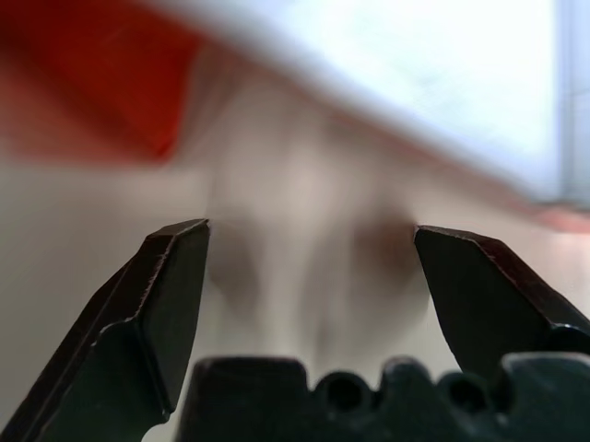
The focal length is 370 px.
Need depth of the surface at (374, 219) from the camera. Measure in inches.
4.1
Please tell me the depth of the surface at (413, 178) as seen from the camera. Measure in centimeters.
10.6
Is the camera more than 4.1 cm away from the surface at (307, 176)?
yes
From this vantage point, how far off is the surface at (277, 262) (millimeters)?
101
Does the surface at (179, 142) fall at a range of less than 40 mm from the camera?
no
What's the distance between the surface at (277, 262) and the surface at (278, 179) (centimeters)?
2.3
